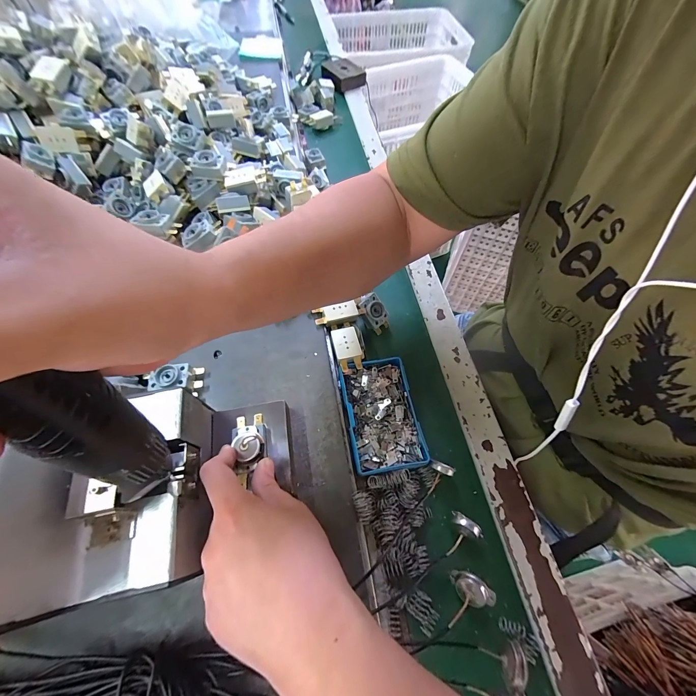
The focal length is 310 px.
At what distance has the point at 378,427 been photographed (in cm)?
32.9

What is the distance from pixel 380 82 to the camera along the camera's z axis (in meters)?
1.057

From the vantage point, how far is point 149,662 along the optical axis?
0.681 ft

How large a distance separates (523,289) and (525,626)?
29.2cm

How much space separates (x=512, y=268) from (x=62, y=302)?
1.146ft

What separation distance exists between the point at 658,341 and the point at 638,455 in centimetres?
7.9

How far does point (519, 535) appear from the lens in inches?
11.32

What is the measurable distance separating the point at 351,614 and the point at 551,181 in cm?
29.7

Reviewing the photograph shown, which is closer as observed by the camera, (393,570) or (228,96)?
(393,570)

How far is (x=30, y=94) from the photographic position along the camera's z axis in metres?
0.393

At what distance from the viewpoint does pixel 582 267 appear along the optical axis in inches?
8.96

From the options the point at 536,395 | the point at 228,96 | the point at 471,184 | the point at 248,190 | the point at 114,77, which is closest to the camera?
the point at 471,184

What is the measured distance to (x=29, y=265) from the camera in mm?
77

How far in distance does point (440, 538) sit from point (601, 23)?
1.204 feet

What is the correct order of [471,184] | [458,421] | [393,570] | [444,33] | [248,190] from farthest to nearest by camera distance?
[444,33]
[248,190]
[458,421]
[393,570]
[471,184]

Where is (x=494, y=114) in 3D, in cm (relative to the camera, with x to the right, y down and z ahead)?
(9.7, -15.5, 20.9)

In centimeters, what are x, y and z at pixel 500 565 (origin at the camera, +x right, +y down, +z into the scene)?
(13.4, 19.1, 27.6)

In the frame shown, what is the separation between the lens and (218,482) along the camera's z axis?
0.208 meters

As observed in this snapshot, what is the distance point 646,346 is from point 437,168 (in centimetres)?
18.3

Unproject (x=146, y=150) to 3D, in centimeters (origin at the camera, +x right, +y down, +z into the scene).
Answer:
(-26.7, -26.2, 41.7)

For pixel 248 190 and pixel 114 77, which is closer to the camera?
pixel 248 190

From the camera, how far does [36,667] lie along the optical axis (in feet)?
0.699

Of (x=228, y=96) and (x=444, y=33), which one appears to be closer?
(x=228, y=96)
